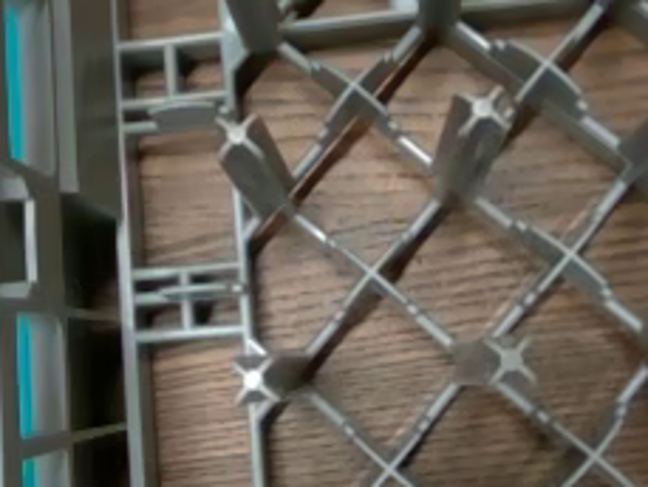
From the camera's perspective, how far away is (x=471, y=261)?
0.280 metres

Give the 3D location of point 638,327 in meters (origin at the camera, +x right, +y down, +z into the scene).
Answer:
(0.086, 0.023, 0.263)

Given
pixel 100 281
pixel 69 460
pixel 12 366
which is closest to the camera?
pixel 12 366

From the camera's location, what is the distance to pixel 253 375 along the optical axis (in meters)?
0.256

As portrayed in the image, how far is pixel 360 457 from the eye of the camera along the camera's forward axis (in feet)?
0.902

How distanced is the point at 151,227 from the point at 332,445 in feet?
0.287

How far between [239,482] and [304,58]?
12.9cm

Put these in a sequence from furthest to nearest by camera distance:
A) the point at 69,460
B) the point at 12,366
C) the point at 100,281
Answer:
the point at 100,281
the point at 69,460
the point at 12,366

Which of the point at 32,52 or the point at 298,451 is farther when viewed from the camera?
the point at 298,451

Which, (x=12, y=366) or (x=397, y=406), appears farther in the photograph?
(x=397, y=406)

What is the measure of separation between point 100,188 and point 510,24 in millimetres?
134

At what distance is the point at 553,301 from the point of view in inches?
10.92

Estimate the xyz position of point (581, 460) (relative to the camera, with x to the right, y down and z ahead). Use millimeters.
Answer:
(73, 62, 268)

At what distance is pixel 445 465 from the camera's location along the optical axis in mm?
274

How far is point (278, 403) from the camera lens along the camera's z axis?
278mm

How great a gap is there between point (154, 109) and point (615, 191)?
0.135m

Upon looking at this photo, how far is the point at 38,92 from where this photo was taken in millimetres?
231

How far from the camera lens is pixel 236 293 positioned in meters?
0.273

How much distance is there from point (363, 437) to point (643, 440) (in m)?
0.080

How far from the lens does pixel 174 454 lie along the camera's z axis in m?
0.278

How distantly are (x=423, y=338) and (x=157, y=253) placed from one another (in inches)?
3.39

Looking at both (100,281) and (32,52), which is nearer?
(32,52)

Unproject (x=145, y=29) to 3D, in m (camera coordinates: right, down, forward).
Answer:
(-0.059, -0.070, 0.298)
